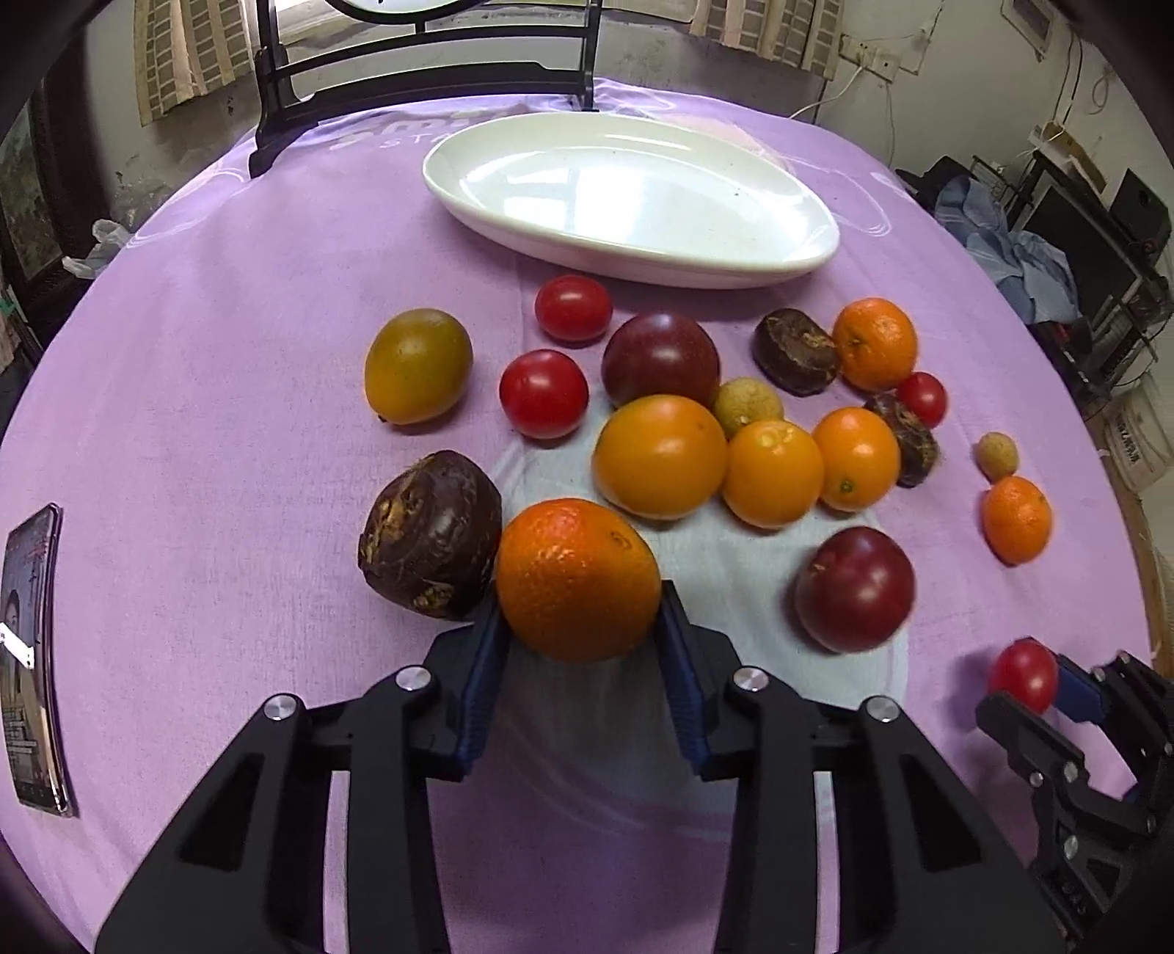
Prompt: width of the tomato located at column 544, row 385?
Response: 2.7 cm.

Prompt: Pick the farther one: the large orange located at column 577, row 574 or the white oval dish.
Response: The white oval dish.

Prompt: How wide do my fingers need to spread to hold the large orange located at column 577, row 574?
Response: 3.9 cm.

